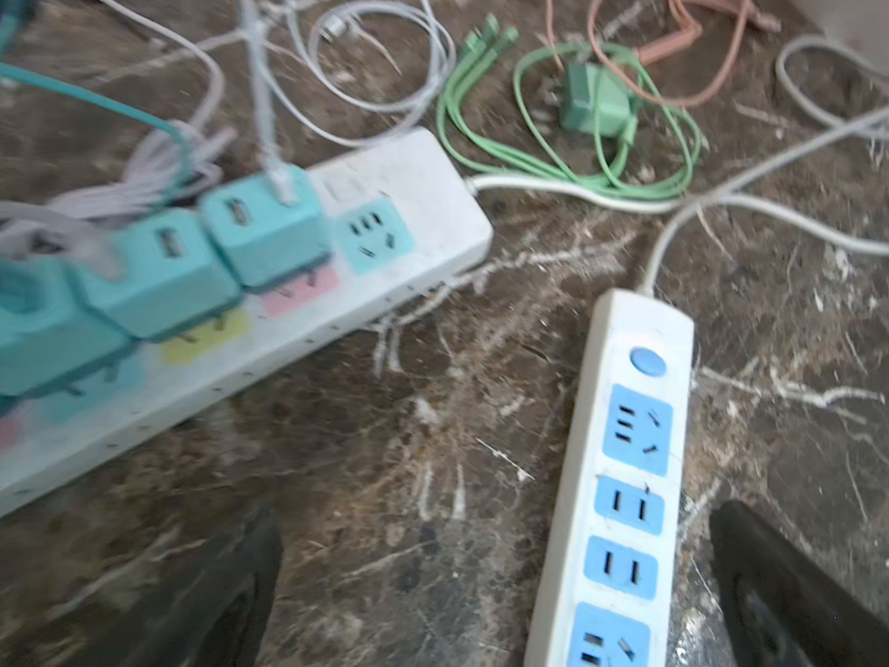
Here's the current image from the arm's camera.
- From the camera's viewpoint, on which side of the slim white power strip at (604,595) is the long power strip at (58,435) located: right or left?
= left
- If the long power strip at (58,435) were dragged vertically to the bottom of the photo, would the bottom-left quarter contain it?
= yes
